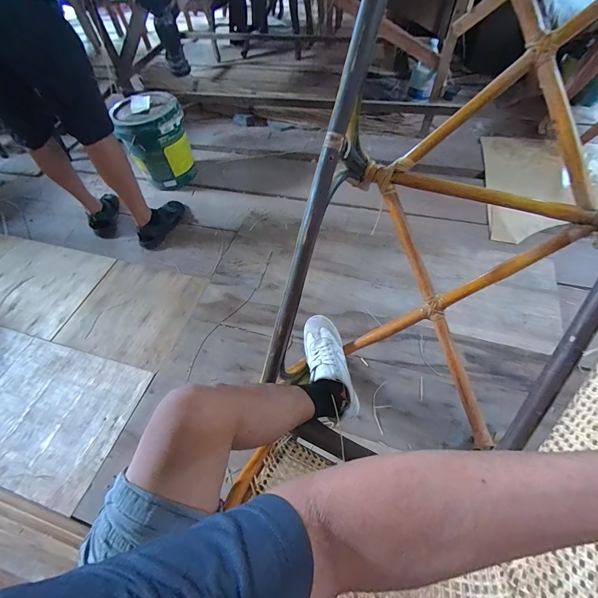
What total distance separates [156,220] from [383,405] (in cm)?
116.4

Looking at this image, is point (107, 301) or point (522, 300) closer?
point (522, 300)

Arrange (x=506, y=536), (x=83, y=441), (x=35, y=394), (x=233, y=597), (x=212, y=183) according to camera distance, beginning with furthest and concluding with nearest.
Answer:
(x=212, y=183) > (x=35, y=394) > (x=83, y=441) > (x=506, y=536) > (x=233, y=597)

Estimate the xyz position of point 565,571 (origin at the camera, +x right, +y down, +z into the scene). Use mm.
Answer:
(296, 302, 343)

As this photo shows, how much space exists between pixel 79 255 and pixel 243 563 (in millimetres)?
1446

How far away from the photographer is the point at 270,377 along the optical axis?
622 mm

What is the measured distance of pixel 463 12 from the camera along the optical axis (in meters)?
1.257

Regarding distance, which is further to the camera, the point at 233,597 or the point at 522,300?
the point at 522,300

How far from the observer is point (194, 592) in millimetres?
148

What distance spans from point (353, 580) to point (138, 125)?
63.58 inches

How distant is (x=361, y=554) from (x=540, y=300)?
1.151 m

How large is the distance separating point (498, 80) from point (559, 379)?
1.804 feet

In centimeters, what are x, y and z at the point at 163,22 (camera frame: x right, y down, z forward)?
(-50.7, -103.8, 116.1)

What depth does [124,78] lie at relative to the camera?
2016mm

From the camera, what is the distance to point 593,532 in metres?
0.166

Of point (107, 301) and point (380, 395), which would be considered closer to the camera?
point (380, 395)

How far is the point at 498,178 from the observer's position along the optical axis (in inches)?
59.22

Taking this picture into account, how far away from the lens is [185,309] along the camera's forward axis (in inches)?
43.32

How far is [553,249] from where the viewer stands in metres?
0.592

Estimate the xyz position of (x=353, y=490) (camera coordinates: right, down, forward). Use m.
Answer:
(0.036, 0.125, 0.202)

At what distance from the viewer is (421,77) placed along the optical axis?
1.822 m

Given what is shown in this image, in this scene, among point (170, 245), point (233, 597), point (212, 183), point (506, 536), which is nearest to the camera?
point (233, 597)

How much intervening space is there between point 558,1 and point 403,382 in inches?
76.95
